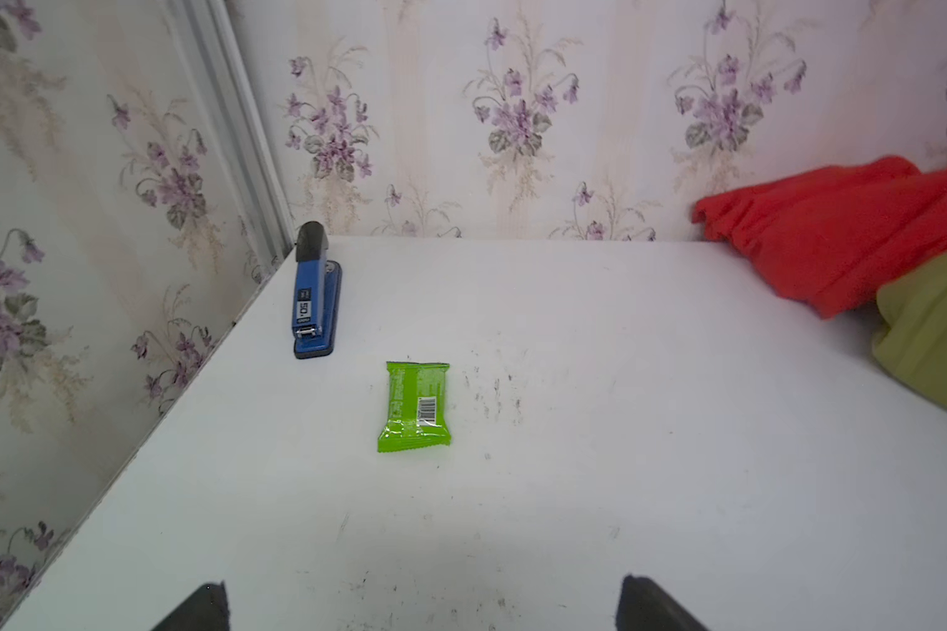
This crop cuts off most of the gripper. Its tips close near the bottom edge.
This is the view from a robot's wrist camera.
(1) Please report the distance between the fingertips and the green snack packet. Use mm. Answer in a sentence.
Solution: The gap is 229 mm.
(2) To get my fingers lined up with the blue stapler, which way and how far do I move sideways, in mm? Reply in plain English.
Solution: 103 mm to the left to line up with the blue stapler.
(3) Looking down the gripper's axis, how far ahead of the tips is the blue stapler, in mm? Answer in a sentence.
Solution: It's 315 mm.
